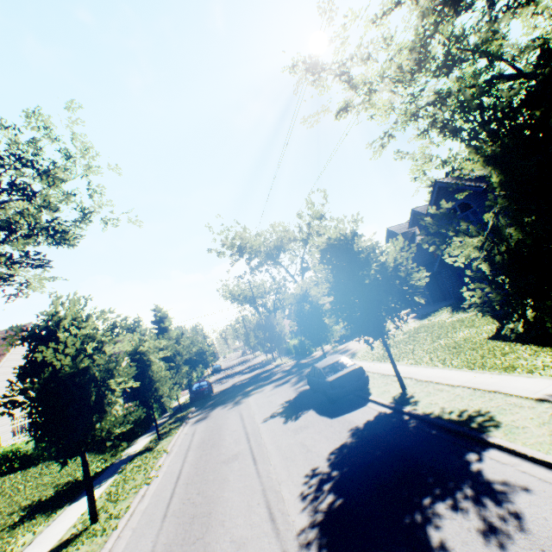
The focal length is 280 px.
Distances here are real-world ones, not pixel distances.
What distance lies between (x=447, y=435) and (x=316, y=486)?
11.1 feet

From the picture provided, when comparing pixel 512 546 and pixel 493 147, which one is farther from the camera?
pixel 493 147

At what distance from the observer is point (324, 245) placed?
1101cm

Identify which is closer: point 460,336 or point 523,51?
point 523,51

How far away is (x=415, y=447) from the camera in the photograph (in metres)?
6.74

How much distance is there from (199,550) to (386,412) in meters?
6.50

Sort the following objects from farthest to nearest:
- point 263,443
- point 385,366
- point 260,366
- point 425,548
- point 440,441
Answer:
point 260,366, point 385,366, point 263,443, point 440,441, point 425,548

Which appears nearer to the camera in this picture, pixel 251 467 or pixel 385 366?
pixel 251 467

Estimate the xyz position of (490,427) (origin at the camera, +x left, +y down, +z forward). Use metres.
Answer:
(-4.88, 3.45, 6.29)

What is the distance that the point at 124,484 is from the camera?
426 inches

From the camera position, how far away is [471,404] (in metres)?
7.60

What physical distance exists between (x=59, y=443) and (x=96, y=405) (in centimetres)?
165

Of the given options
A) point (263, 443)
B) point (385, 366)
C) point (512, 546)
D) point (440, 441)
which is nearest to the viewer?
point (512, 546)

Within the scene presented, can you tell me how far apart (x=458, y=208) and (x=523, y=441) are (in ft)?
56.0

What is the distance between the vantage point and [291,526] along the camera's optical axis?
217 inches

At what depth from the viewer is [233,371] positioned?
47.2m

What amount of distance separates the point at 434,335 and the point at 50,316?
19.2m

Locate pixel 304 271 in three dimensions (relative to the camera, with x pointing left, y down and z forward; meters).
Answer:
(-3.84, -0.65, 37.78)

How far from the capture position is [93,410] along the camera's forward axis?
835 centimetres

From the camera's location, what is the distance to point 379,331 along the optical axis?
35.3 ft

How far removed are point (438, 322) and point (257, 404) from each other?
1437 cm

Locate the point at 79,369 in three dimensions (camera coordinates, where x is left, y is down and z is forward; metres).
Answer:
(5.92, 2.82, 8.32)

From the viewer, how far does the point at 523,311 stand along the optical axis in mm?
4449
